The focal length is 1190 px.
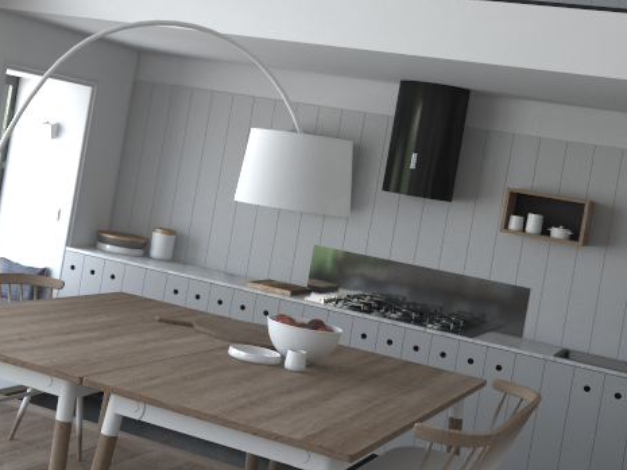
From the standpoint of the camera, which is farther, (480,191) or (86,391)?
(480,191)

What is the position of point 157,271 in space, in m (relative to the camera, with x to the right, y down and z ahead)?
(-0.99, 0.24, 7.59)

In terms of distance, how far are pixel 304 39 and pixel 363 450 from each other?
2.64 metres

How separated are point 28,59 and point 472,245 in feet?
9.57

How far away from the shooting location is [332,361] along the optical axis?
5.28m

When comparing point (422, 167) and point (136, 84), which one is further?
point (136, 84)

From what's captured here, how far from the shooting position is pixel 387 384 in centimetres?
499

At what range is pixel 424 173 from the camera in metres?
7.22

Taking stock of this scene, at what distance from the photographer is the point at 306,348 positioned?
4948 mm

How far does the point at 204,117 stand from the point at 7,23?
1813 millimetres

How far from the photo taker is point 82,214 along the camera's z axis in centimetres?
794

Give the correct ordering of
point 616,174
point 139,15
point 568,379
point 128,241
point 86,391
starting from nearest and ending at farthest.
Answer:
point 86,391, point 139,15, point 568,379, point 616,174, point 128,241

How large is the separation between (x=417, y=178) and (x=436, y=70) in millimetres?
1018

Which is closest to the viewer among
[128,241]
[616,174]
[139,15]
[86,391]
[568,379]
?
[86,391]

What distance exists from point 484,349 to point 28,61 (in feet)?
10.2

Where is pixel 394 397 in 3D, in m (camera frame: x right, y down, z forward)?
(0.30, 0.61, 4.72)

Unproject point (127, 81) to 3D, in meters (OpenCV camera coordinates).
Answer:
(-1.28, -1.06, 8.18)

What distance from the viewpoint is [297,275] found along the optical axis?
7901 millimetres

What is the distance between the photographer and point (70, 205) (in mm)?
7801

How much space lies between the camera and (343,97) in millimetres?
7806

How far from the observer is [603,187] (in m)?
7.31

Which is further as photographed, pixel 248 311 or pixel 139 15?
pixel 248 311

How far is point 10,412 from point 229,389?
95.6 inches
